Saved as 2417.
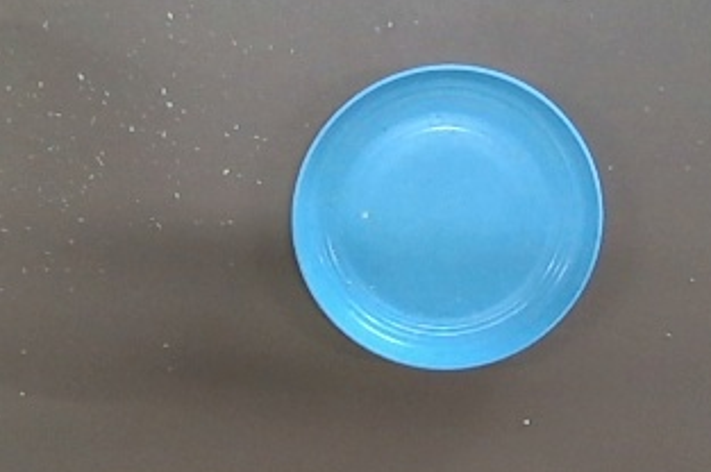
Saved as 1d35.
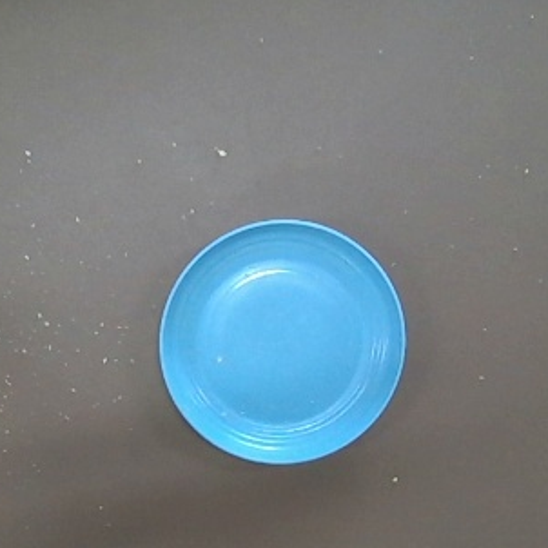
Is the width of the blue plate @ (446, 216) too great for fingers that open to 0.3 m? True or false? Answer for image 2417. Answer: False.
